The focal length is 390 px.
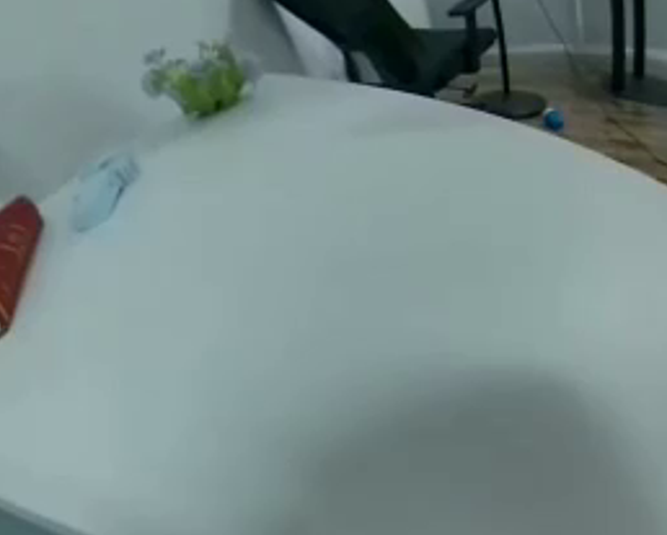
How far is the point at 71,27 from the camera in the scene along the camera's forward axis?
0.765 m

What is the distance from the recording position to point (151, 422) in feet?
0.509

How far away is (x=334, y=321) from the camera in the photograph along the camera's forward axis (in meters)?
0.182

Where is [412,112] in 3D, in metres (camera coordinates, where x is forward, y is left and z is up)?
(0.358, -0.071, 0.134)

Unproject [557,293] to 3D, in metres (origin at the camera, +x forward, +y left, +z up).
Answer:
(0.169, -0.095, -0.007)

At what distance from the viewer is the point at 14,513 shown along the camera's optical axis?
121mm

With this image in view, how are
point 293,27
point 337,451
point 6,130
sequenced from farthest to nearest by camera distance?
point 293,27, point 6,130, point 337,451

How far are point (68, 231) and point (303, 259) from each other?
335mm

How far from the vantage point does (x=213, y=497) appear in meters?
0.122

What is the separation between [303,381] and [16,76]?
92.2 cm

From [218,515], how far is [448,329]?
4.59 inches

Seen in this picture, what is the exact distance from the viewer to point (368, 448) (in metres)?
0.130

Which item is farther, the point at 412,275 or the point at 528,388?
the point at 412,275

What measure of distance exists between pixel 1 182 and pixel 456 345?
0.858 meters

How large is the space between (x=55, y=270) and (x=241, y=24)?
1.401m

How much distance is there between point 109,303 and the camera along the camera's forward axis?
24.6cm

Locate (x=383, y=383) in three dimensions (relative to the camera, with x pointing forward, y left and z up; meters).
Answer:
(0.150, -0.021, -0.044)

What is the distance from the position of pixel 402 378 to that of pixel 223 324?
0.097 metres

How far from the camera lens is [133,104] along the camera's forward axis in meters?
0.943

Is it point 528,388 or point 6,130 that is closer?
point 528,388

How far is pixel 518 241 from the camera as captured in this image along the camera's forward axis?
19.9 centimetres

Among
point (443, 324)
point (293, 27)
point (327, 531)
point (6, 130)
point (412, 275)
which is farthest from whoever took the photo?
point (293, 27)

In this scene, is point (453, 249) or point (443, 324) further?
point (453, 249)
